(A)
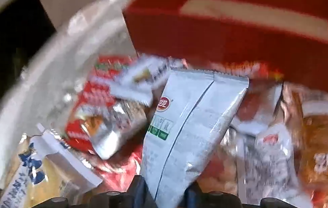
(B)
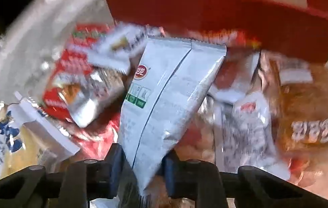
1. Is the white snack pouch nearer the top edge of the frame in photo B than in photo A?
yes
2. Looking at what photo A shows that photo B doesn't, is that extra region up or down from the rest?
up
